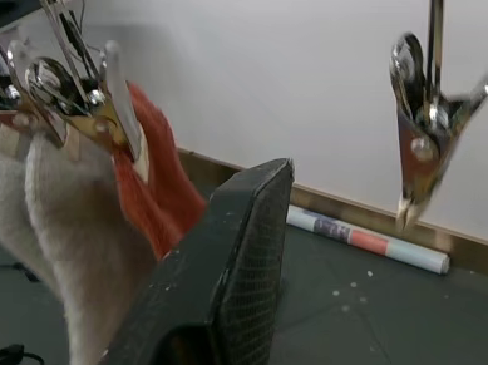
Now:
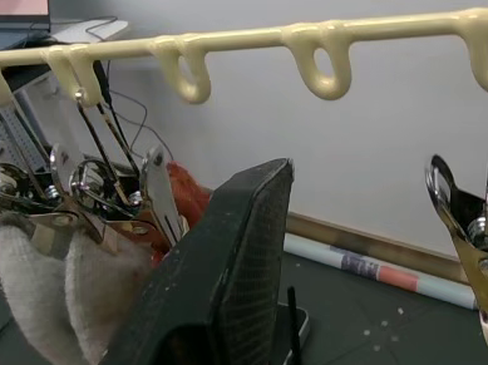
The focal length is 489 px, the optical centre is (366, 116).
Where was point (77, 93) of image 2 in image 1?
moved
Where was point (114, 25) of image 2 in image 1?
out of view
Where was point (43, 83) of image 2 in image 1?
[12, 32]
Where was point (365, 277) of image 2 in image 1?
[337, 240]
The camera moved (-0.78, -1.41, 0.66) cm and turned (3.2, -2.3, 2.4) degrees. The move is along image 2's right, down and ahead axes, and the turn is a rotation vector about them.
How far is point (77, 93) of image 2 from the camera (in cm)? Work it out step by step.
In image 1: it moved, so can't triangulate
Estimated depth ≈ 17.0 cm
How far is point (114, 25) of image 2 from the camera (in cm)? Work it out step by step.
In image 1: out of view, so can't triangulate
Estimated depth ≈ 99.8 cm
